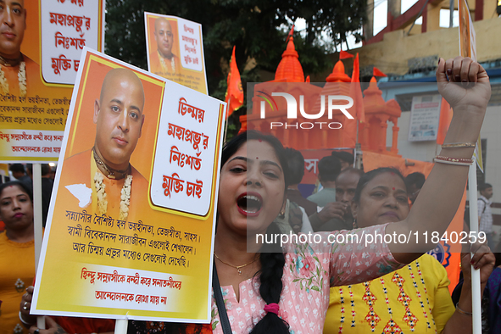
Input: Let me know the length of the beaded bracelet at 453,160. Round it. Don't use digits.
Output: seven centimetres
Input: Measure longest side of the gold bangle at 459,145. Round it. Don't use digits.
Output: six centimetres
